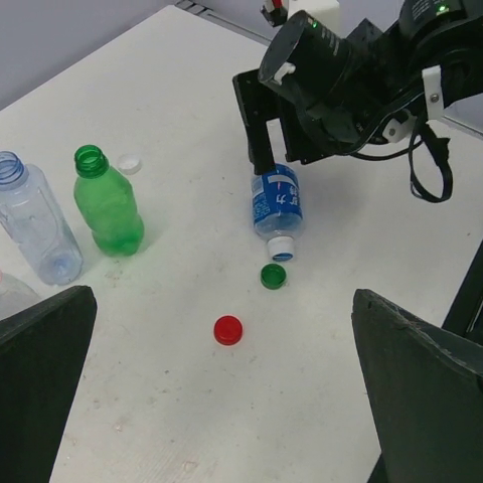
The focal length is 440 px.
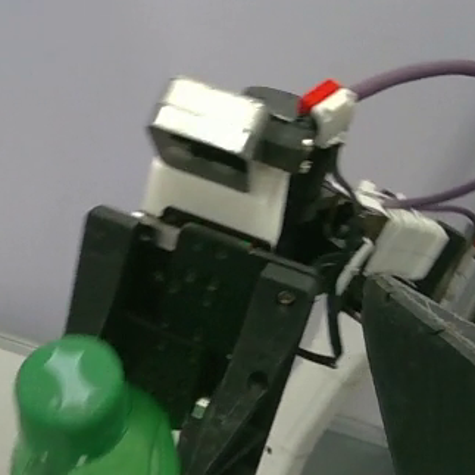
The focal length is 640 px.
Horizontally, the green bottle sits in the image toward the left.
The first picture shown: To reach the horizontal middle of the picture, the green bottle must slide right.
